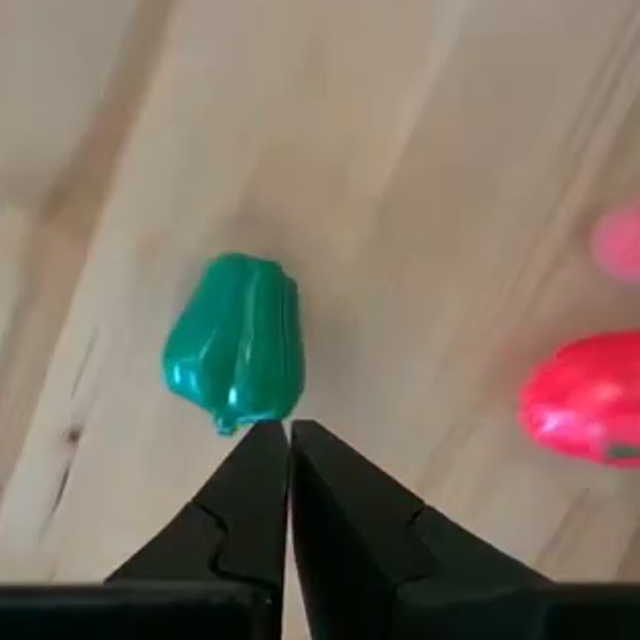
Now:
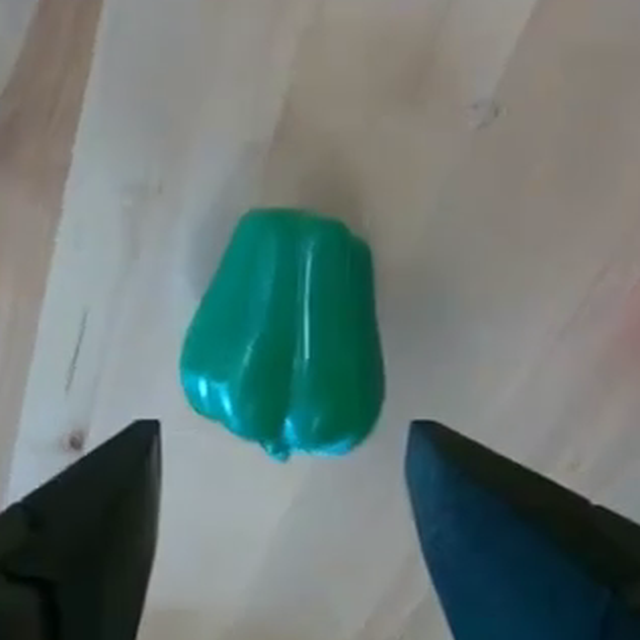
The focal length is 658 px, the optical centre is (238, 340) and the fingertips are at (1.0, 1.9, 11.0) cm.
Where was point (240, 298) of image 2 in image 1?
[205, 310]
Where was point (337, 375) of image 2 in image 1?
[267, 367]
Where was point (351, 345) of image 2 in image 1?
[279, 347]
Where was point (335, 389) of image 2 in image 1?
[265, 377]
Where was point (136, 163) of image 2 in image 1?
[147, 223]
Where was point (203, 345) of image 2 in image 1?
[179, 341]
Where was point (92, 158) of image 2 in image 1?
[116, 221]
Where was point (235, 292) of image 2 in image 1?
[203, 306]
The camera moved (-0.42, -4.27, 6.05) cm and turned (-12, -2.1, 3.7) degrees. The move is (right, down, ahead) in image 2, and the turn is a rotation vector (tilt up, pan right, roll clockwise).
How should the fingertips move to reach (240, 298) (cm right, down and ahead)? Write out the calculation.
In image 1: (205, 310)
Lens distortion: small
Corrected for the turn = (205, 310) rotated by (12, 2.1, -3.7) degrees = (222, 170)
Shift in y = 170 − 298 = -128 px
Pixels from centre = 170 − 340 = -170 px
Depth = (focal length × move down − pixels from centre × move ahead) / shift = (658 × (-4.27) − (-170) × 6.05) / (-128) = (-2809.66 − (-1028.5)) / (-128) = -1781.16 / (-128) = 13.9 cm
Right of the camera = (x − centre x) × depth / focal length = (240 − 238) × 13.9 / 658 = 0.0 cm
Down from the camera = (y − centre y) × depth / focal length = (298 − 340) × 13.9 / 658 = -0.9 cm
Offset = (right, down, depth) − fingertips = (0.0, -0.9, 13.9) − (1.0, 1.9, 11.0) = (-1.0, -2.8, 2.9) cm
Between the fingers? no
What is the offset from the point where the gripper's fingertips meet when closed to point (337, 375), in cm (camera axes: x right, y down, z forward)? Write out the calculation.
In image 1: (267, 367)
Lens distortion: small
Corrected for the turn = (267, 367) rotated by (12, 2.1, -3.7) degrees = (289, 225)
Shift in y = 225 − 375 = -150 px
Pixels from centre = 225 − 340 = -115 px
Depth = (focal length × move down − pixels from centre × move ahead) / shift = (658 × (-4.27) − (-115) × 6.05) / (-150) = (-2809.66 − (-695.75)) / (-150) = -2113.91 / (-150) = 14.1 cm
Right of the camera = (x − centre x) × depth / focal length = (337 − 238) × 14.1 / 658 = 2.1 cm
Down from the camera = (y − centre y) × depth / focal length = (375 − 340) × 14.1 / 658 = 0.8 cm
Offset = (right, down, depth) − fingertips = (2.1, 0.8, 14.1) − (1.0, 1.9, 11.0) = (1.1, -1.1, 3.1) cm
Between the fingers? no
